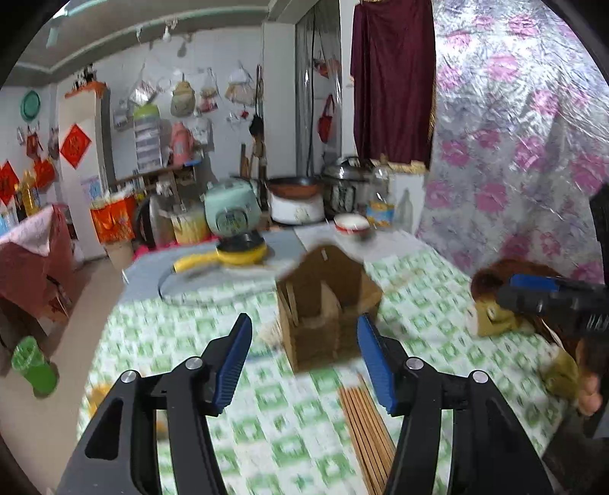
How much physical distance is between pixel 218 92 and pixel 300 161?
1.122 metres

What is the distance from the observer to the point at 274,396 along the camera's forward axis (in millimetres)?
314

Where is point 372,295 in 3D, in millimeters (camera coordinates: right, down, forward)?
(102, 55, 345)

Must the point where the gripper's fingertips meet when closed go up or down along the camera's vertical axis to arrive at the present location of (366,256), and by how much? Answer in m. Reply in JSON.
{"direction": "up", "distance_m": 0.043}

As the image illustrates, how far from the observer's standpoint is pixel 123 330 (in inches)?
15.65

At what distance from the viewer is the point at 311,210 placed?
0.903 metres

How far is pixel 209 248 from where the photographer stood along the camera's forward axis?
0.762 meters

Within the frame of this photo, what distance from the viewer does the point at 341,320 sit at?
0.319 metres

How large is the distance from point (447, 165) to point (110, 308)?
6.500 ft

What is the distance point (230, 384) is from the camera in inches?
3.09

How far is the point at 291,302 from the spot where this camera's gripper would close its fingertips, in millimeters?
178

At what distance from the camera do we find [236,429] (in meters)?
0.258

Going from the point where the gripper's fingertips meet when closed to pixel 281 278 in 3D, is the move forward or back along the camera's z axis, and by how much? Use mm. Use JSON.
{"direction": "forward", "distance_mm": 194}

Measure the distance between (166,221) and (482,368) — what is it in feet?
3.608

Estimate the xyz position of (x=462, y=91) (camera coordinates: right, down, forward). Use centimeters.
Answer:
(48.1, -51.5, 45.7)

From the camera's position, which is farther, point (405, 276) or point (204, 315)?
point (405, 276)

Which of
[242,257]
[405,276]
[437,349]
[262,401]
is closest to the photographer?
[262,401]

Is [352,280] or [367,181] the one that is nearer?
[352,280]

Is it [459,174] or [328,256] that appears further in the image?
[459,174]

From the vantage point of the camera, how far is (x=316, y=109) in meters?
2.062

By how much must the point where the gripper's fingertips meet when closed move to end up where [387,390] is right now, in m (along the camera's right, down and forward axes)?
(0.029, 0.011, -0.062)

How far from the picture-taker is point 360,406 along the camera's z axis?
0.293 m

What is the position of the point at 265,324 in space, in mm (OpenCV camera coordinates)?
(-75, 122, 427)

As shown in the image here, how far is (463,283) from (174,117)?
8.239 feet

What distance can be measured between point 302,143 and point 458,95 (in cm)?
178.8

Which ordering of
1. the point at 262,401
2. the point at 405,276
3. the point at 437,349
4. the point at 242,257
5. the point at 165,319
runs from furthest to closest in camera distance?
1. the point at 242,257
2. the point at 405,276
3. the point at 165,319
4. the point at 437,349
5. the point at 262,401

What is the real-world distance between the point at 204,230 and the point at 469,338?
0.933 meters
